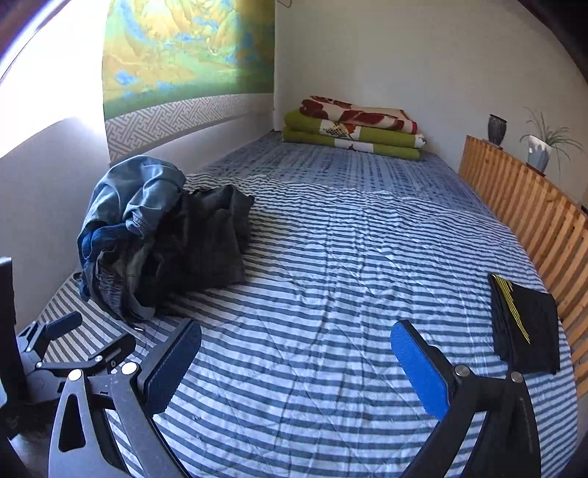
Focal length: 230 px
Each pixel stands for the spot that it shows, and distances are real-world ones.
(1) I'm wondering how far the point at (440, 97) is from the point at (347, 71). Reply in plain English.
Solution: I get 722 mm.
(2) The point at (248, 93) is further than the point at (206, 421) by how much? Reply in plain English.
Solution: About 920 mm.
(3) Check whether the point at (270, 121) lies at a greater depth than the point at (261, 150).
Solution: yes
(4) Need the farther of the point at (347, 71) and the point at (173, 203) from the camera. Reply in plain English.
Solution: Probably the point at (347, 71).
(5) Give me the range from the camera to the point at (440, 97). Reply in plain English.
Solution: 1126 mm from the camera.
